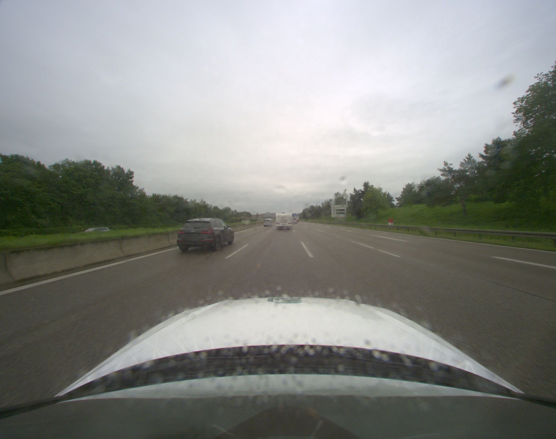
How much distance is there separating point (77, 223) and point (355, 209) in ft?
230

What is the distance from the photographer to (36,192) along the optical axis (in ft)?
103

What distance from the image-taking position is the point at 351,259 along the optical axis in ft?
25.0

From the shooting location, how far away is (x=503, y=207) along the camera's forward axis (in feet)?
81.5

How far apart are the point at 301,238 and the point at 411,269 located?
11.2 meters

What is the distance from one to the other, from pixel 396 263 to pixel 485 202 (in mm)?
34608

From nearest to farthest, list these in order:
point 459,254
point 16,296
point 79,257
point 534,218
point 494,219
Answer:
point 16,296 < point 79,257 < point 459,254 < point 534,218 < point 494,219

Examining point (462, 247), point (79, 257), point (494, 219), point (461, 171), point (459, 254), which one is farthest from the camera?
point (461, 171)

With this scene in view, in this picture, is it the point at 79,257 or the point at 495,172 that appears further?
the point at 495,172

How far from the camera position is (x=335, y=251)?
9662 millimetres

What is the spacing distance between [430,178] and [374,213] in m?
20.5

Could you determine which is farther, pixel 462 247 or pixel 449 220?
pixel 449 220

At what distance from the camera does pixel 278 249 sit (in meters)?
10.4

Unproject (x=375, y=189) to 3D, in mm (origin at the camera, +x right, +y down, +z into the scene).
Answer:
(24280, -7473, 54191)

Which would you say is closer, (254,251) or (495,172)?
(254,251)

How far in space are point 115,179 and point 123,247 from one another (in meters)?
53.7

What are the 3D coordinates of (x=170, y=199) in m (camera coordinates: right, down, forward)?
(-37.41, -6.20, 69.76)

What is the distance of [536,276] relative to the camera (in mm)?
5274

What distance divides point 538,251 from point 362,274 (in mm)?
9588

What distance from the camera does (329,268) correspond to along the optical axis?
644 cm

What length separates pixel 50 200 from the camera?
35.7 meters

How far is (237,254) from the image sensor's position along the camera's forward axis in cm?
924

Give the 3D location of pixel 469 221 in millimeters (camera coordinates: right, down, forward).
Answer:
(23134, 368, 25721)
